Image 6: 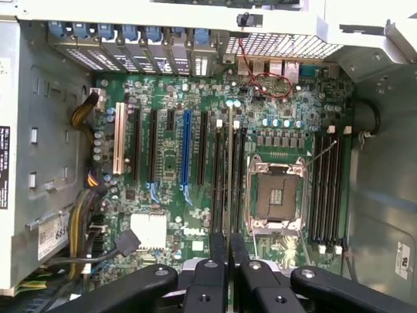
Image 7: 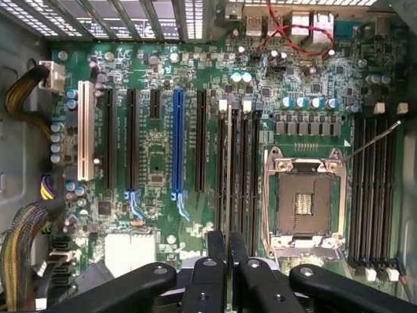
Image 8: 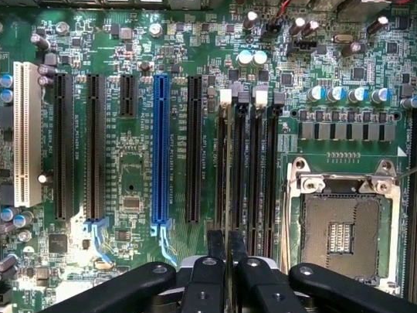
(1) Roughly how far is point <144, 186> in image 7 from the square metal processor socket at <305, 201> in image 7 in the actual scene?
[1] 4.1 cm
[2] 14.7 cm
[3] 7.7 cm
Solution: [2] 14.7 cm
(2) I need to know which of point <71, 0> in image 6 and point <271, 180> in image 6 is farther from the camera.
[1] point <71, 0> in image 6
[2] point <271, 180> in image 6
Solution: [2] point <271, 180> in image 6
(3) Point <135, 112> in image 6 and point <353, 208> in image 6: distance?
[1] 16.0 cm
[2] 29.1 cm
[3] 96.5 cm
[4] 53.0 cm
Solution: [2] 29.1 cm
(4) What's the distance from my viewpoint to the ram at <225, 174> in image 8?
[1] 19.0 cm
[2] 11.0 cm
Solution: [1] 19.0 cm
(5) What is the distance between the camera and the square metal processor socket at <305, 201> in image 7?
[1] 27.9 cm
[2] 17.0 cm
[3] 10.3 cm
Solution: [1] 27.9 cm
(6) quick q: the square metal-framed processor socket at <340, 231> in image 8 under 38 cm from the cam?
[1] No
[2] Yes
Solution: [2] Yes
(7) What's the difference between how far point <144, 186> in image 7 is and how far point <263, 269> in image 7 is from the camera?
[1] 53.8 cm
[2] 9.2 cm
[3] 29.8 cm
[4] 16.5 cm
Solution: [4] 16.5 cm
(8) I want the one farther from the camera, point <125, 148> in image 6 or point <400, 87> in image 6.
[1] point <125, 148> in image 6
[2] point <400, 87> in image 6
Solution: [1] point <125, 148> in image 6
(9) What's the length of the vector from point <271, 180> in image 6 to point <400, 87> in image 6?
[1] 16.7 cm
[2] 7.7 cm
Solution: [1] 16.7 cm
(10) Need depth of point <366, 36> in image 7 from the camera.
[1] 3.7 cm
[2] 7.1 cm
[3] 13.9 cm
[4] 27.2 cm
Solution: [4] 27.2 cm
